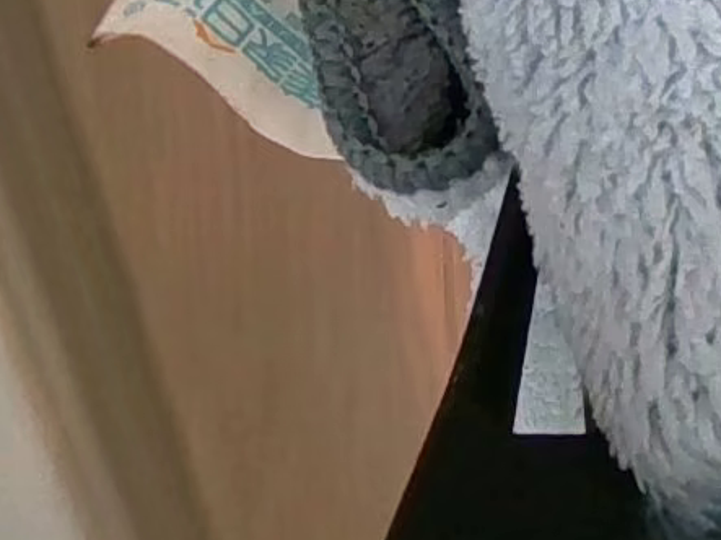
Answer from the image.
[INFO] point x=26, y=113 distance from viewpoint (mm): 455
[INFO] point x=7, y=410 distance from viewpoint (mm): 482
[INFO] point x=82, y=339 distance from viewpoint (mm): 501
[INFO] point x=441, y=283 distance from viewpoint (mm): 496
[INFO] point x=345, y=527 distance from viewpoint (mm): 605
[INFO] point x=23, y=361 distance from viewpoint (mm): 475
